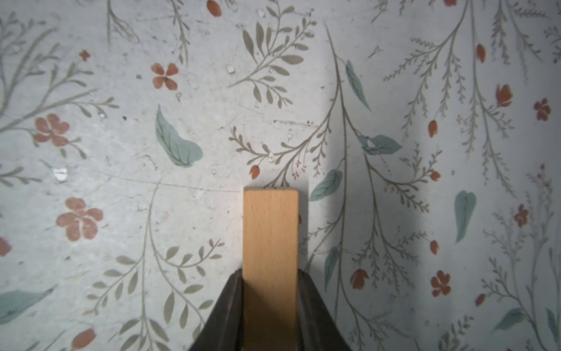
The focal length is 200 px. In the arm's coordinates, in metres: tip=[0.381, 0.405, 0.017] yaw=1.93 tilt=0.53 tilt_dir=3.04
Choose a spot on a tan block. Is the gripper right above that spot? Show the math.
Tan block: at (269, 231)
Going straight down, the gripper lands at: (273, 284)
Error right in the picture ≈ -0.004 m
Error up in the picture ≈ 0.026 m
Picture right, in the arm's axes = (cos(yaw), sin(yaw)) = (cos(1.93), sin(1.93)) = (-0.352, 0.936)
Picture up, in the arm's axes = (-sin(yaw), cos(yaw)) = (-0.936, -0.352)
Move = error right · picture right + error up · picture up = -0.004 · (-0.352, 0.936) + 0.026 · (-0.936, -0.352) = (-0.023, -0.013) m
Goal = tip + move = (0.381, 0.405) + (-0.023, -0.013) = (0.358, 0.392) m
Length of the move = √((-0.023)² + (-0.013)²) = 0.026 m
Lined up (within 0.02 m)? 0.026 ≥ 0.02, so no
